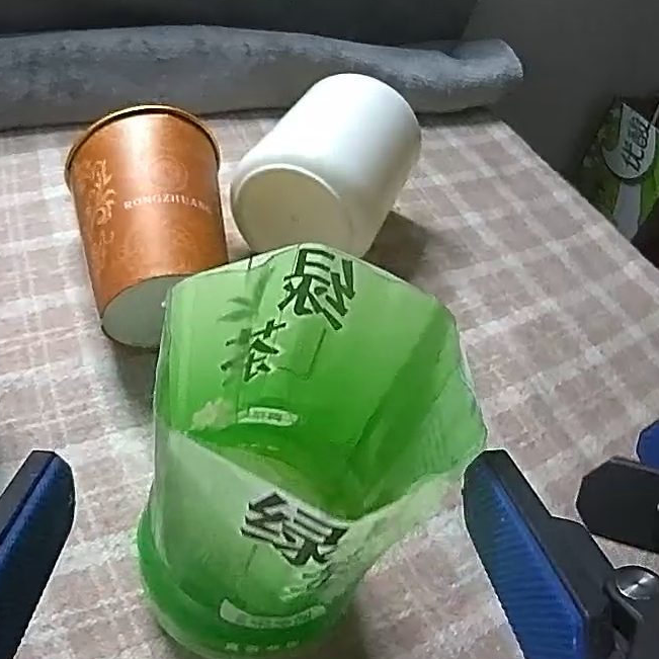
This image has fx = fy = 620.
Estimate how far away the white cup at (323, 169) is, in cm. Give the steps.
Actual size ~ 6.5 cm
Edges: (264, 137), (392, 207)
Size in pixels = sqrt((392 - 264)**2 + (207 - 137)**2) = 146 px
Distance = focal length * actual size / size in pixels = 620 * 6.5 / 146 = 27.6 cm
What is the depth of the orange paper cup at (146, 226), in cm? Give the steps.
Actual size ~ 5.7 cm
Edges: (81, 242), (221, 209)
Size in pixels = sqrt((221 - 81)**2 + (242 - 209)**2) = 144 px
Distance = focal length * actual size / size in pixels = 620 * 5.7 / 144 = 24.5 cm
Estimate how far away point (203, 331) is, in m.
0.126
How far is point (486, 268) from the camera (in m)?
0.332
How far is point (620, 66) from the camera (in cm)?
60.3
